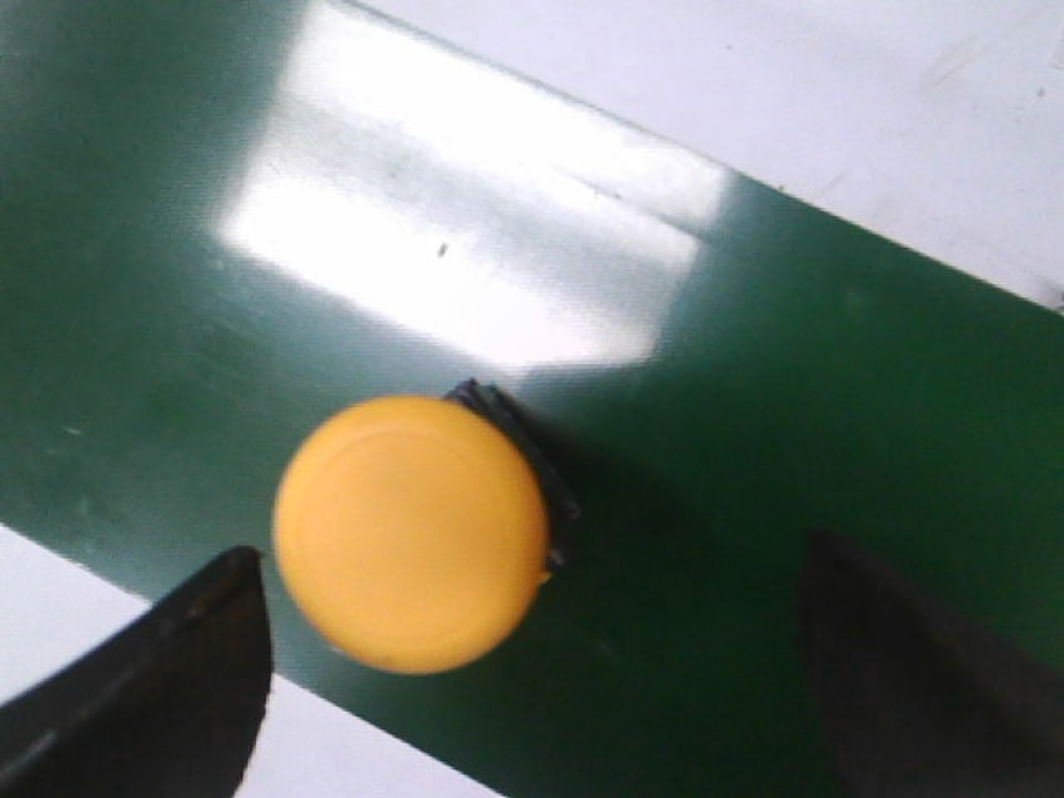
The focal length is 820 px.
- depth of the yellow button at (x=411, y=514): 4.4 inches
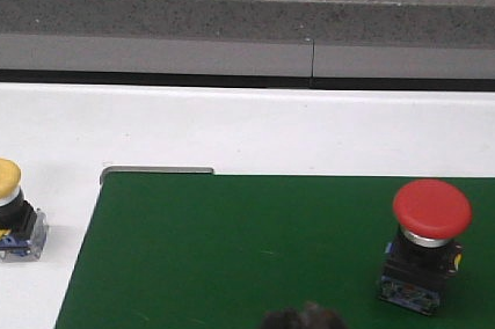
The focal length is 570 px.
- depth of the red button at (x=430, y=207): 11.4 inches
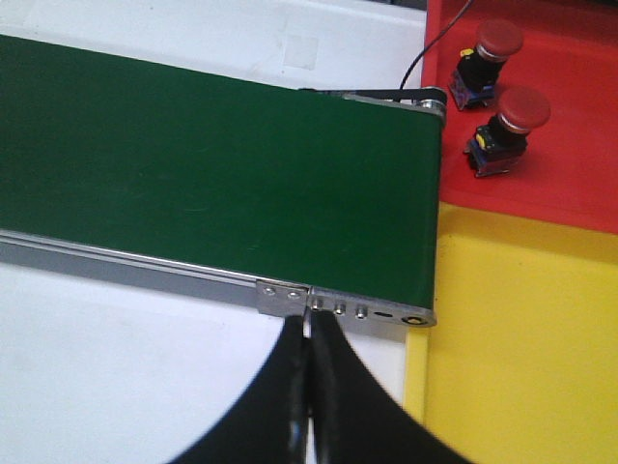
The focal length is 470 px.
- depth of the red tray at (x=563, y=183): 16.6 inches
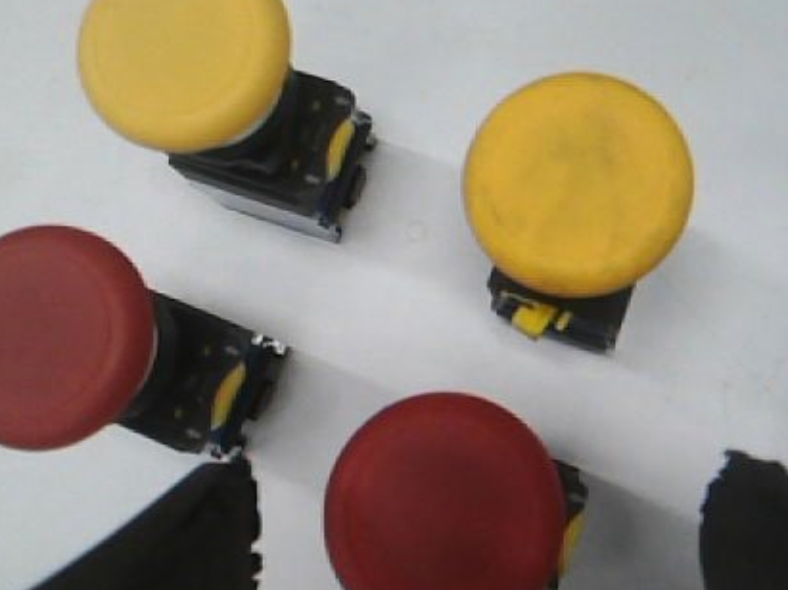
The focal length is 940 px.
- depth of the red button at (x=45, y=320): 6.3 inches
